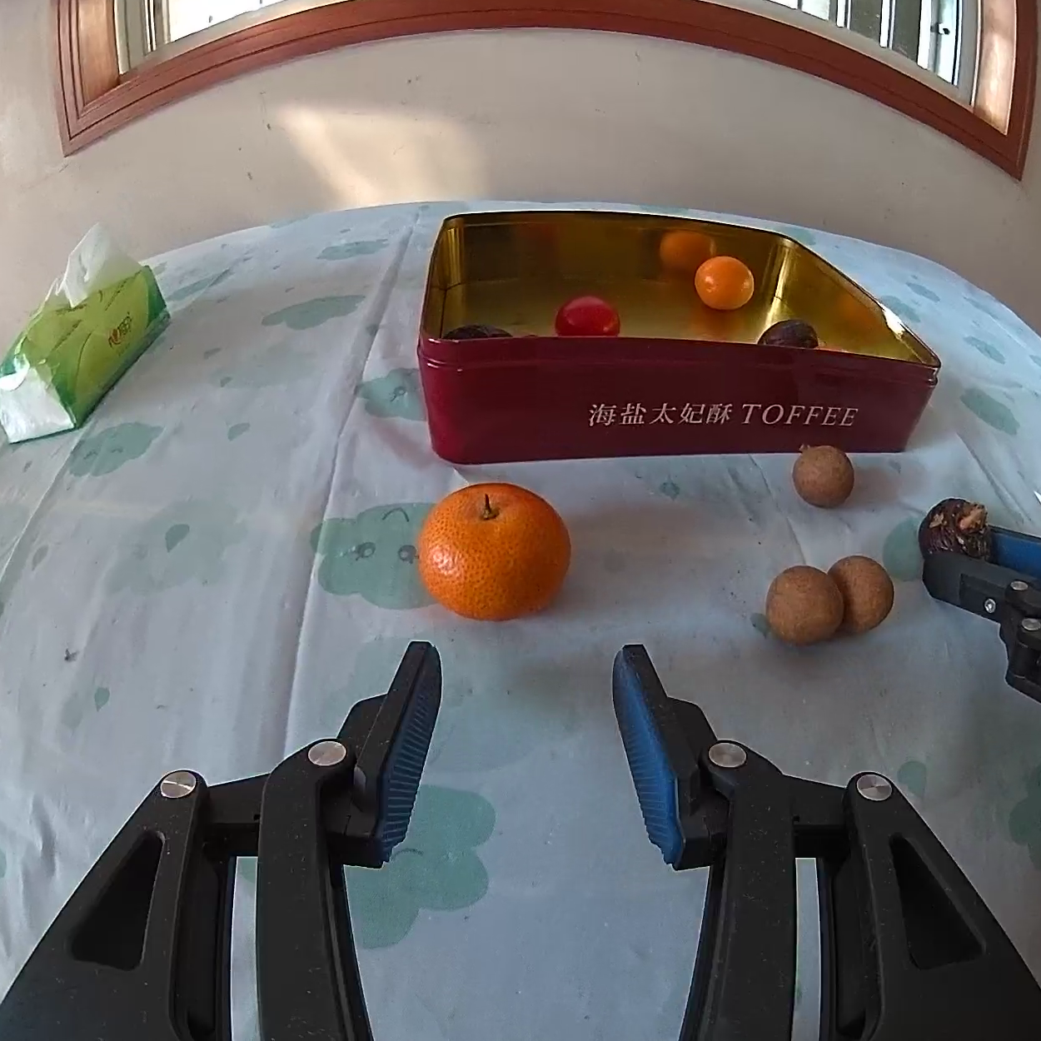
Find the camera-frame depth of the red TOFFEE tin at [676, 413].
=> Roughly 18.1 centimeters.
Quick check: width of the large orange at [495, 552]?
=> Close to 4.2 centimeters.
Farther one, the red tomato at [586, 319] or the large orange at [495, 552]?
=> The red tomato, it's more distant.
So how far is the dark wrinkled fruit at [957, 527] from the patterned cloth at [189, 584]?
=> I'd say 28.7 centimeters.
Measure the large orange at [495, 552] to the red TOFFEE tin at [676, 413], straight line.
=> It comes to 9.5 centimeters.
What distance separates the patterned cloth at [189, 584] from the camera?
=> 15.4 centimeters.
